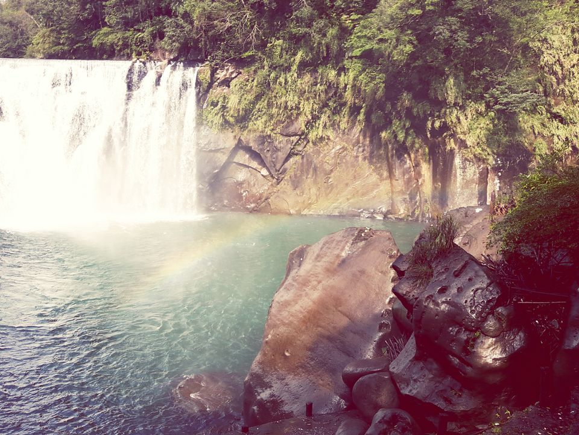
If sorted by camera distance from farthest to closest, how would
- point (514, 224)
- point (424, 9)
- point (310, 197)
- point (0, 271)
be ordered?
point (310, 197), point (424, 9), point (0, 271), point (514, 224)

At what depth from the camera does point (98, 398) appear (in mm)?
10046

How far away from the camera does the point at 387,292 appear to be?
34.2ft

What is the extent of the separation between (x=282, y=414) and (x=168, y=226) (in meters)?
16.9

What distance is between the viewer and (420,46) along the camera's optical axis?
76.0ft

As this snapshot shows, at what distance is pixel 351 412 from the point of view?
8.25 meters

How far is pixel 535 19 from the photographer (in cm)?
2326

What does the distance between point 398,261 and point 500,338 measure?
9.93 ft

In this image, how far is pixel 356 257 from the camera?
11.2m

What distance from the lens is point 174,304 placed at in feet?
48.9

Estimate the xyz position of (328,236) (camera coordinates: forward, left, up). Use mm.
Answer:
(12132, -985, -488)

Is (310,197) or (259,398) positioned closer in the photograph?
(259,398)

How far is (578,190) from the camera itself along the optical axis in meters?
7.81

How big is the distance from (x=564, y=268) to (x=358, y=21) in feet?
68.7

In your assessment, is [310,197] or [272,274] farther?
[310,197]

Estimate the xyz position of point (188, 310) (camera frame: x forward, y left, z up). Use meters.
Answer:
(14.48, 3.16, -2.91)

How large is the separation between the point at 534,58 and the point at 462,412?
71.8ft

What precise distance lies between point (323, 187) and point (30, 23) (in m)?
41.6

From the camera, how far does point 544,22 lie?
76.7 ft

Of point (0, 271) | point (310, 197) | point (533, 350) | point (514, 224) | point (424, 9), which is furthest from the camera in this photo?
point (310, 197)

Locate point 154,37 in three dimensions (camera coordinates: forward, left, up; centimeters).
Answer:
(3167, 930, 1235)

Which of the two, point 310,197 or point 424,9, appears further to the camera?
point 310,197

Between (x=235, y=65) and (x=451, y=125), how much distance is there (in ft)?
42.2
